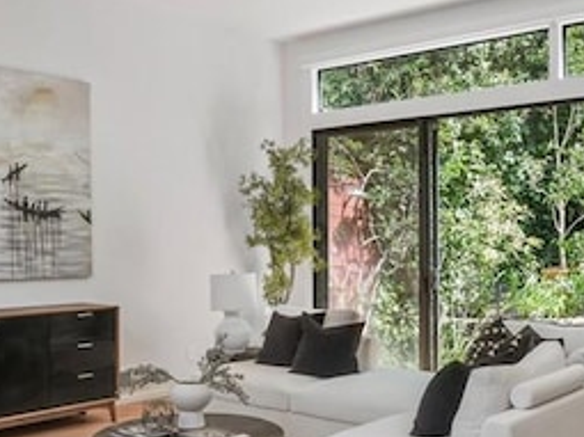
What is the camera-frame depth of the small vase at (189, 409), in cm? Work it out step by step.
Edges: (191, 382), (191, 430)
True span across the line of sight ≈ 24.0 cm
Span in the image = 430 - 382 = 48 px
Focal length ≈ 760 px
Depth = focal length × true span / span in the image = 760 × 24.0 / 48 = 380.0 cm
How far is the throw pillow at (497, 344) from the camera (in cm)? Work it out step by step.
Edges: (471, 341), (539, 341)
True span across the line of sight ≈ 35.1 cm
Span in the image = 539 - 471 = 68 px
Depth = focal length × true span / span in the image = 760 × 35.1 / 68 = 392.3 cm
